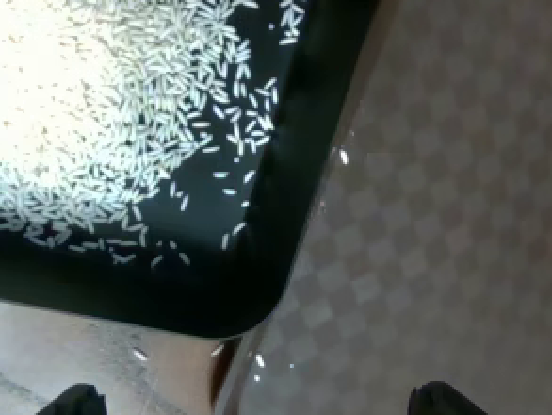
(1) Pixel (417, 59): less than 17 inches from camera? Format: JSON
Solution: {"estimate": true}
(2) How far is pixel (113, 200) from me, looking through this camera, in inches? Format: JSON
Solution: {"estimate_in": 9.3}
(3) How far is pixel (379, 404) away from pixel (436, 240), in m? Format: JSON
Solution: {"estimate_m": 0.083}
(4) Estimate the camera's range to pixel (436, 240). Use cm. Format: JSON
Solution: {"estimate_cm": 28.6}
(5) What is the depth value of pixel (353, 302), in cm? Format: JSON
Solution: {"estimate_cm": 27.9}
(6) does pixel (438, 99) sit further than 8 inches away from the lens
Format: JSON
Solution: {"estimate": true}
